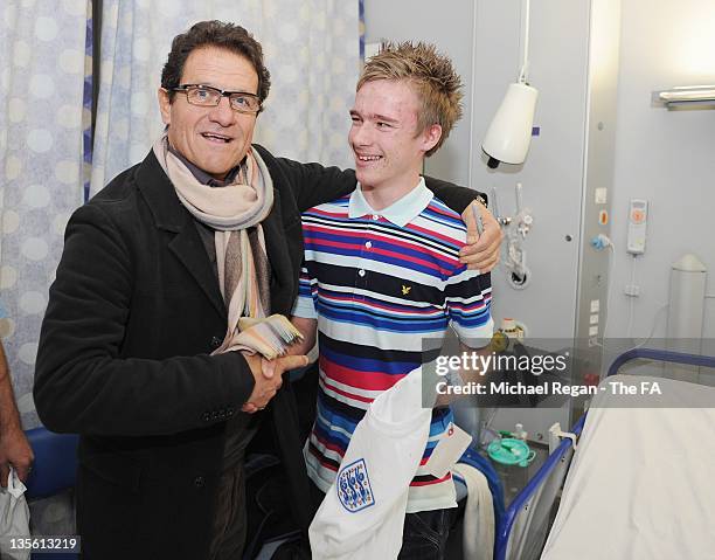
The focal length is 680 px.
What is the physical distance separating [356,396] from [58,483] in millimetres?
992

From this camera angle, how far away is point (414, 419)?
1373 millimetres

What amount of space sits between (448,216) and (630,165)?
6.18ft

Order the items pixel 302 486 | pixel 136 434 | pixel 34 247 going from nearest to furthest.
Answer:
pixel 136 434 < pixel 302 486 < pixel 34 247

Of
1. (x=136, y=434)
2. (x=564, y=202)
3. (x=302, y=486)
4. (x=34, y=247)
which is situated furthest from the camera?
(x=564, y=202)

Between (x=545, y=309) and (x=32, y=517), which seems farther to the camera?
(x=545, y=309)

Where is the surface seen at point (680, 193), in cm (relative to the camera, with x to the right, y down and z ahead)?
(148, -40, 311)

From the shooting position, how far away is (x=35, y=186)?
2.06 meters

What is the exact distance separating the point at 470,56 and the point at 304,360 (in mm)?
2435

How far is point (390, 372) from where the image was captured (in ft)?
5.15

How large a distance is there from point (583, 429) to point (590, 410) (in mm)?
123

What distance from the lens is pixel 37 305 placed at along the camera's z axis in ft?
6.89

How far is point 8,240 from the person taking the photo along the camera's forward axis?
2.03 metres

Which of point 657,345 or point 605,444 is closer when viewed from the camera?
point 605,444

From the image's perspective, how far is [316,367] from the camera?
6.98 feet

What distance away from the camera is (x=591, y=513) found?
1.82 meters

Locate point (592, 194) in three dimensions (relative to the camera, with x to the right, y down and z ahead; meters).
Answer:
(1.04, -0.38, 3.00)

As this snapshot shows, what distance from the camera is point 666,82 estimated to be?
3066 millimetres

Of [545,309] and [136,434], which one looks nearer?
[136,434]

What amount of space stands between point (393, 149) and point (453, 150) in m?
1.80

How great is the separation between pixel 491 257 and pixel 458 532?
1030mm

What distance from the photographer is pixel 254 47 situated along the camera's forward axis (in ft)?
4.84

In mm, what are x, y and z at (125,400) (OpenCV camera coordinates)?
(-402, 209, 1176)
